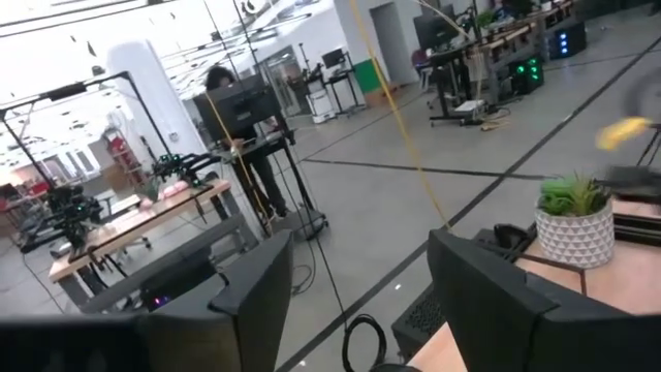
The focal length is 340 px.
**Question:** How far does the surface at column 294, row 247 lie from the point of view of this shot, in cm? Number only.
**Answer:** 303.9

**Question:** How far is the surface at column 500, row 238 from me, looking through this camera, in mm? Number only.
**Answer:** 849

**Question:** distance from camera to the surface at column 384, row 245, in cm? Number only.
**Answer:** 258.7

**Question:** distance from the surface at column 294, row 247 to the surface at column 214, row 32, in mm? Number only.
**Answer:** 2331

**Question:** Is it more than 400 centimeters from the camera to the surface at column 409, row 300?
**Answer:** Nope.

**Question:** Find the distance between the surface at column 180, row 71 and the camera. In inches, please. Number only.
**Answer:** 127.2

